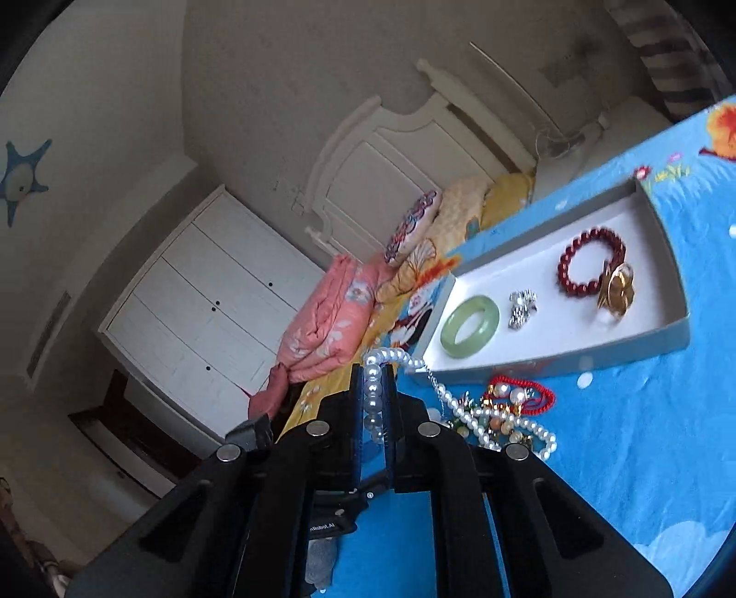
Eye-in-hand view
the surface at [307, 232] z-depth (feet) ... 6.8
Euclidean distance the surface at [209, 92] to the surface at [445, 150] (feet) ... 5.6
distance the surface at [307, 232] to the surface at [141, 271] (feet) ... 4.9
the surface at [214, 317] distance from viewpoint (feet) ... 6.7
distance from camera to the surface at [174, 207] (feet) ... 6.7
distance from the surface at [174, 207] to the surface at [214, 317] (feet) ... 3.7
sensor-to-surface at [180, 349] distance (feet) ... 6.2
